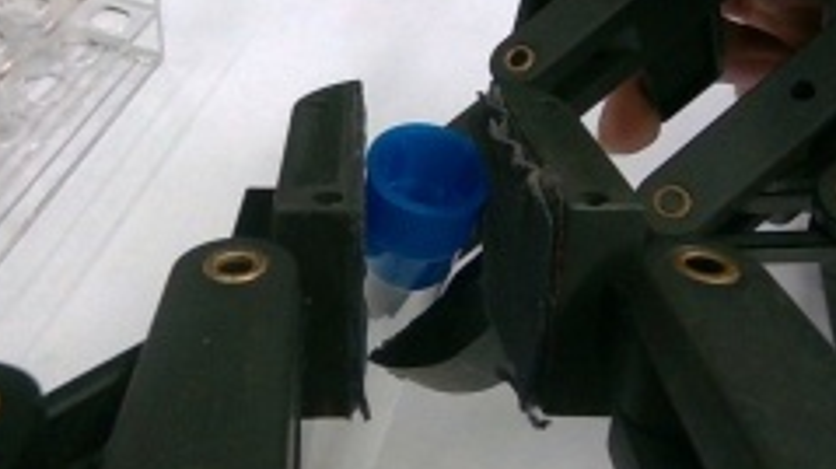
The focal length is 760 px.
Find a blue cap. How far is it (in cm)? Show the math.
Pixel: (421, 204)
Edges: (426, 124), (426, 285)
Apparent size = 285 - 124 = 161 px
Real size ≈ 2.0 cm
Depth = focal length * real size / apparent size = 760 * 2.0 / 161 = 9.4 cm
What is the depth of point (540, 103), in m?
0.09
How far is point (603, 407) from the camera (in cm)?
7.8
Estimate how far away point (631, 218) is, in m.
0.07
